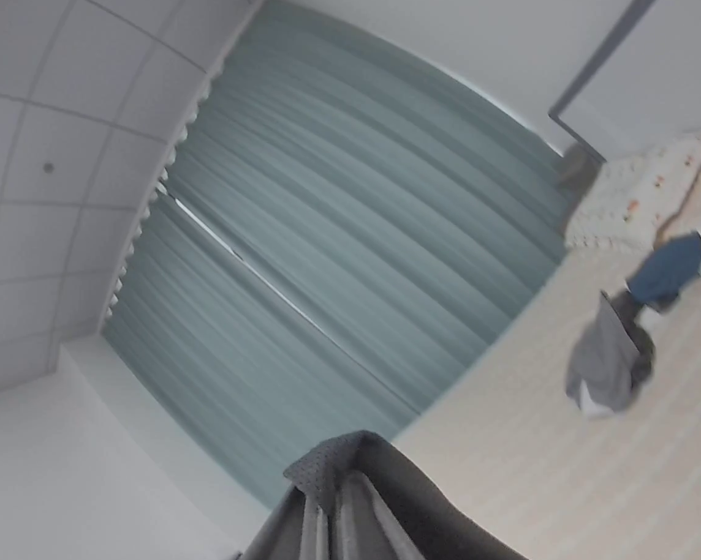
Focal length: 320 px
Estimate the true distance between the spot at (279, 349) and the spot at (127, 109). I need it in meters. A rough figure will do. Number only.
1.9
Estimate the true distance between the spot at (413, 311) and the spot at (190, 530). I need it in meters. A rough figure will do. Number only.
2.5
Estimate the true distance between the spot at (83, 407) and the spot at (283, 433). I need it in meters. A rough figure will do. Number only.
2.0
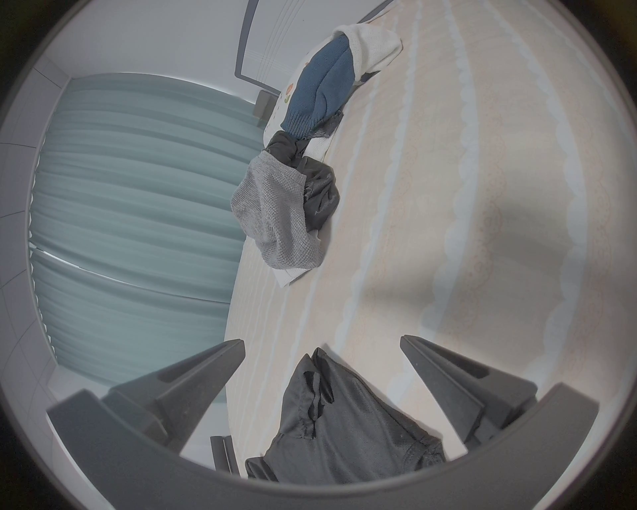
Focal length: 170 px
Estimate the true distance between the spot at (277, 317) and the spot at (214, 264). I need it in meters. A rough figure will do. Number only.
1.2
Estimate the true distance between the spot at (251, 109) and the spot at (180, 239). I need it in meters. A rough figure will do. Number only.
1.2
Estimate the true distance between the spot at (365, 211) and the spot at (373, 310). I need it in meters. A rough figure will do. Number only.
0.1
